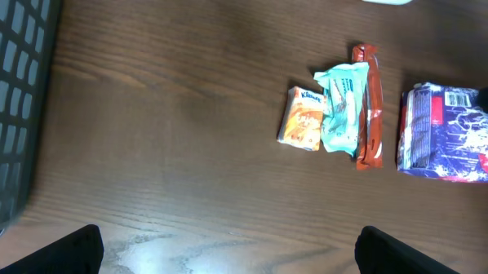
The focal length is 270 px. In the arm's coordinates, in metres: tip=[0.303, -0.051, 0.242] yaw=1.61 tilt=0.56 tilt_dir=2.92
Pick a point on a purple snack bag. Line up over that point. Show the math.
Purple snack bag: at (443, 142)
Going straight down, the gripper lands at: (196, 189)
Error right in the picture ~ 0.310 m
Error up in the picture ~ 0.063 m
Picture right, in the arm's axes = (cos(yaw), sin(yaw)) = (cos(1.61), sin(1.61)) = (-0.039, 0.999)
Picture up, in the arm's axes = (-sin(yaw), cos(yaw)) = (-0.999, -0.039)
Move = error right * picture right + error up * picture up = 0.310 * (-0.039, 0.999) + 0.063 * (-0.999, -0.039) = (-0.075, 0.307) m
Target = tip + move = (0.303, -0.051) + (-0.075, 0.307) = (0.228, 0.256) m
Distance to move = sqrt((-0.075)**2 + 0.307**2) = 0.316 m
Lined up to begin with (within 0.02 m)? 0.316 >= 0.02, so no
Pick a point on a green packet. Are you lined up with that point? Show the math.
Green packet: at (342, 81)
Going straight down, the gripper lands at: (196, 189)
Error right in the picture ~ 0.180 m
Error up in the picture ~ 0.139 m
Picture right, in the arm's axes = (cos(yaw), sin(yaw)) = (cos(1.61), sin(1.61)) = (-0.039, 0.999)
Picture up, in the arm's axes = (-sin(yaw), cos(yaw)) = (-0.999, -0.039)
Move = error right * picture right + error up * picture up = 0.180 * (-0.039, 0.999) + 0.139 * (-0.999, -0.039) = (-0.146, 0.174) m
Target = tip + move = (0.303, -0.051) + (-0.146, 0.174) = (0.157, 0.123) m
Distance to move = sqrt((-0.146)**2 + 0.174**2) = 0.227 m
Lined up (within 0.02 m)? 0.227 >= 0.02, so no
